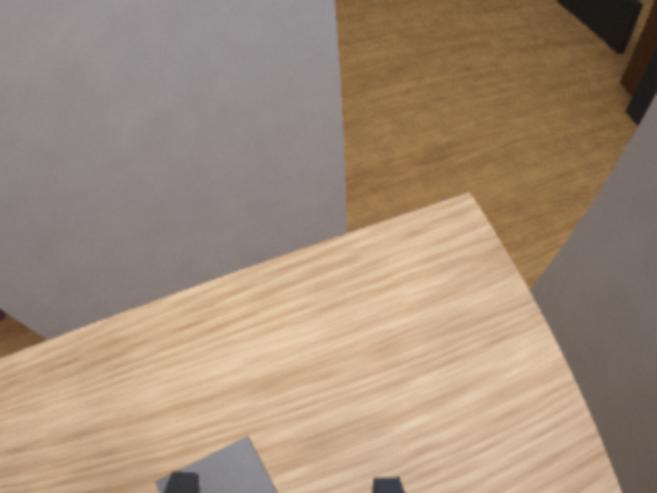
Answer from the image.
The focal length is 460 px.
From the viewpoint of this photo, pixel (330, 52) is 62.2 cm away.
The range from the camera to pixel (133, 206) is 71.9 cm.
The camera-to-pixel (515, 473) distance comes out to 27.0 cm.
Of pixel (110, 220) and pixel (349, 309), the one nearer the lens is pixel (349, 309).
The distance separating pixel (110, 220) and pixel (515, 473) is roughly 70.4 cm.
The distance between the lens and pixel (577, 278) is 62.8 cm.
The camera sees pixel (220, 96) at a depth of 61.4 cm.
